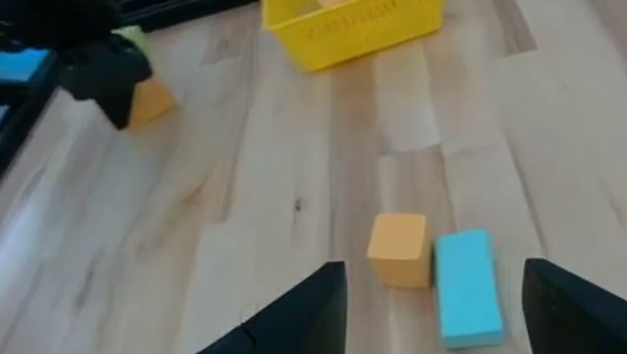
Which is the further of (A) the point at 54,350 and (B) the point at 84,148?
(B) the point at 84,148

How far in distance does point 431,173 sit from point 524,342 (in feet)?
0.419

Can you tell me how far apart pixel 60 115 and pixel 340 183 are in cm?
34.9

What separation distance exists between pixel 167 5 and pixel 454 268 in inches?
19.65

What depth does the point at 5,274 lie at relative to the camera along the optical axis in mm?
411

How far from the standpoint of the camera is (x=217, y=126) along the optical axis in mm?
449

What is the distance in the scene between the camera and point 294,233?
0.335 metres

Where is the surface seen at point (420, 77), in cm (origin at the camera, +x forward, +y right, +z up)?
(40.0, 8.6, 7.9)

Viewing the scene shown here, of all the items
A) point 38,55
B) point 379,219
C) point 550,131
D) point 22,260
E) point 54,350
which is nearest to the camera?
point 379,219

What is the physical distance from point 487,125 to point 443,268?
0.127m

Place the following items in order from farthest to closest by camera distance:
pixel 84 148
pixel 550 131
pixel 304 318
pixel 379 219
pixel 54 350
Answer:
pixel 84 148 → pixel 54 350 → pixel 550 131 → pixel 379 219 → pixel 304 318

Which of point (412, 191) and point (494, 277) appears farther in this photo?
point (412, 191)

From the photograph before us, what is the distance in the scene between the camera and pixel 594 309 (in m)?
0.073

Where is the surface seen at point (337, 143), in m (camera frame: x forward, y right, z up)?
(0.381, 0.019, 0.024)

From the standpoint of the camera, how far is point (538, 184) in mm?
291

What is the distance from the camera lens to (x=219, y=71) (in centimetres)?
51.2

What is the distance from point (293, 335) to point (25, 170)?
50.4 cm

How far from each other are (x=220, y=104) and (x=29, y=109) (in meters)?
0.226

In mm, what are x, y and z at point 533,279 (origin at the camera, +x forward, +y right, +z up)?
(92, 42, -20)

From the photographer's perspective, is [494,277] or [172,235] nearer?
[494,277]

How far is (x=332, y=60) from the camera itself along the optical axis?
446 millimetres

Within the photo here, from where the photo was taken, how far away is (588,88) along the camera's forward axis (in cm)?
32.9

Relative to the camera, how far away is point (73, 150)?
50.2 cm
